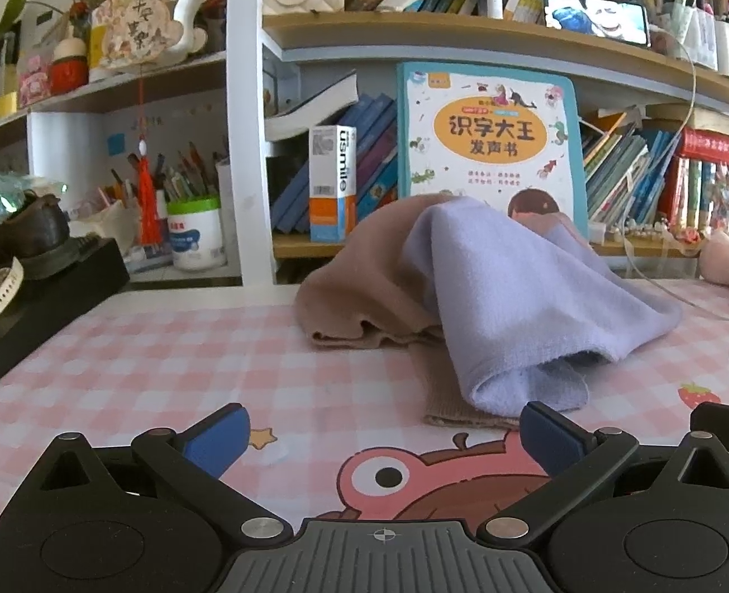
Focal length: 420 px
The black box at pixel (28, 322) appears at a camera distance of 32.6 cm.
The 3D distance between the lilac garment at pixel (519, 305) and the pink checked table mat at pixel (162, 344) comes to 29.9 cm.
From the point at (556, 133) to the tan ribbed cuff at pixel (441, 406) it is 40.5 cm.
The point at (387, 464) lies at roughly 20.5 cm from the camera.
